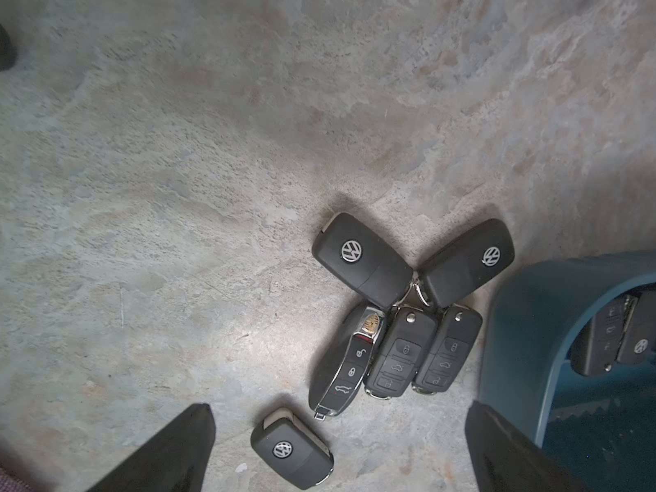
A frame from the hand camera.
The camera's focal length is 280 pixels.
Find the depth of the spot at (179, 62).
A. 23.5 cm
B. 14.0 cm
C. 39.6 cm
D. 66.6 cm
B
the depth at the spot at (14, 66)?
A. 13.2 cm
B. 53.1 cm
C. 26.5 cm
D. 106.5 cm
A
Give me the depth of the spot at (549, 288).
A. 6.8 cm
B. 16.0 cm
C. 24.5 cm
D. 10.5 cm
B
Identify the one closer to the camera: the spot at (256, 470) or the spot at (351, 176).
A. the spot at (256, 470)
B. the spot at (351, 176)
B
How far is the spot at (14, 66) located from the spot at (408, 333)?
A. 66.3 cm
B. 111.8 cm
C. 39.3 cm
D. 23.3 cm
D
Work out how far the spot at (408, 333) is from the camera's viewpoint.
A. 17.4 cm
B. 11.8 cm
A
